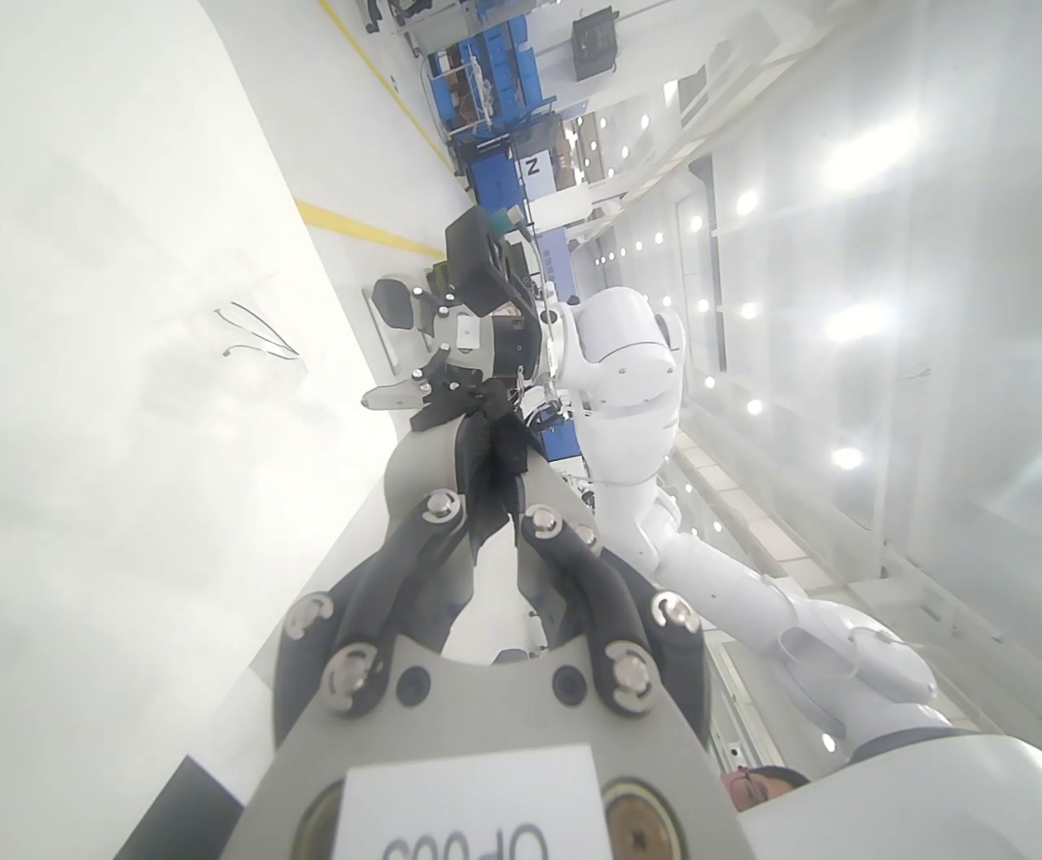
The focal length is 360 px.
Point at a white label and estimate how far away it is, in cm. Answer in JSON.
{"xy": [526, 805], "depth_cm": 4.8}
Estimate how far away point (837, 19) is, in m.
3.679
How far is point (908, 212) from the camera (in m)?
3.492
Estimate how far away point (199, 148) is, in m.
0.360
